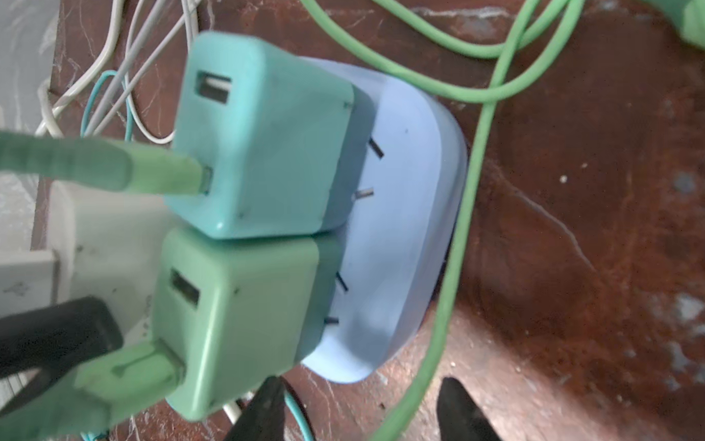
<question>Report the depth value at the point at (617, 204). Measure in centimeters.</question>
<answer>9.7</answer>
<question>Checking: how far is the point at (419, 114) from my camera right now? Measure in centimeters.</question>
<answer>9.4</answer>
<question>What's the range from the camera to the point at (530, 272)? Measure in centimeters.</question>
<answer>11.1</answer>
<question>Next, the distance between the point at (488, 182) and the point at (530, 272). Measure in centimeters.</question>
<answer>3.0</answer>
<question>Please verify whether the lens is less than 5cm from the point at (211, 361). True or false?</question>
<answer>False.</answer>
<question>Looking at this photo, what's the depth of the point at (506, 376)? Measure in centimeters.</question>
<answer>11.8</answer>
